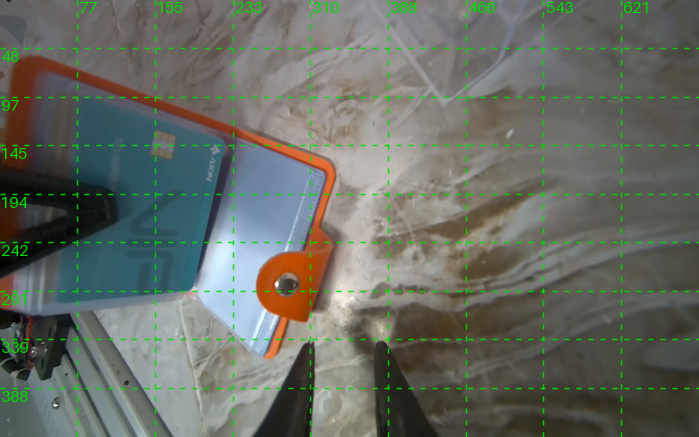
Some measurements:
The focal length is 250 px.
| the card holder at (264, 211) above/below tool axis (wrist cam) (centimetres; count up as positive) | 3.2 |
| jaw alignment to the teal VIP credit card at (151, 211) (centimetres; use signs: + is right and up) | -9.5, 3.5 |
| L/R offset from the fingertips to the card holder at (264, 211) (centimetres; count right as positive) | -4.1 |
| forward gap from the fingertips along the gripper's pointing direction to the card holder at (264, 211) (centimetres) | 5.5 |
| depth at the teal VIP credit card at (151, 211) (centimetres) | 12.2 |
